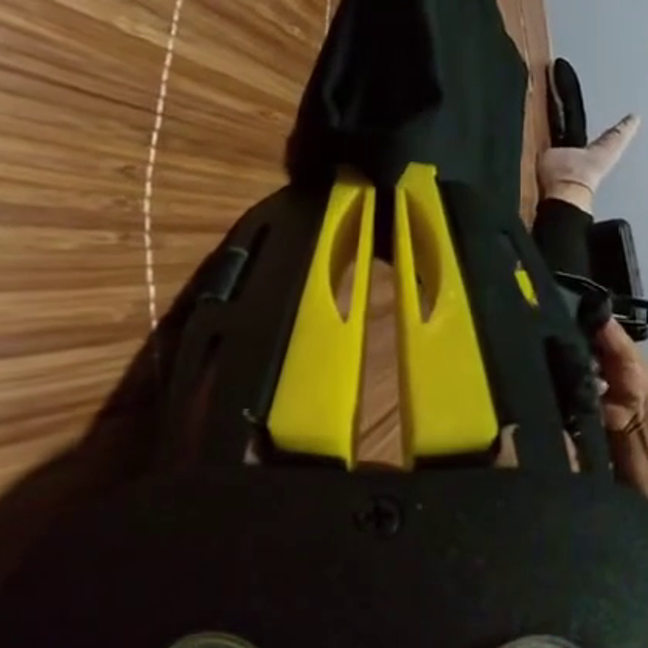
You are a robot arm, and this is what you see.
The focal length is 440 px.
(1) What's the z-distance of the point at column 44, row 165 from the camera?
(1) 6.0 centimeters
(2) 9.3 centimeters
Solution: 2
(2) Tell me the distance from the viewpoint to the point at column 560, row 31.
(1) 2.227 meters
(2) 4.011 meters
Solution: 1
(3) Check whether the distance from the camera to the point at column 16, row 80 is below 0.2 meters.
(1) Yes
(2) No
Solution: 1
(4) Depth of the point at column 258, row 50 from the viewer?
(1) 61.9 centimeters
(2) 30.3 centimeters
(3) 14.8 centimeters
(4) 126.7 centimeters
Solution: 3
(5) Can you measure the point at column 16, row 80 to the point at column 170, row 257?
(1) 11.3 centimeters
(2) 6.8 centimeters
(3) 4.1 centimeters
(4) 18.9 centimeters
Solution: 2
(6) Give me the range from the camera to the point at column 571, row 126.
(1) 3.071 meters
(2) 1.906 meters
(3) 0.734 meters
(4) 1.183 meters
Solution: 4
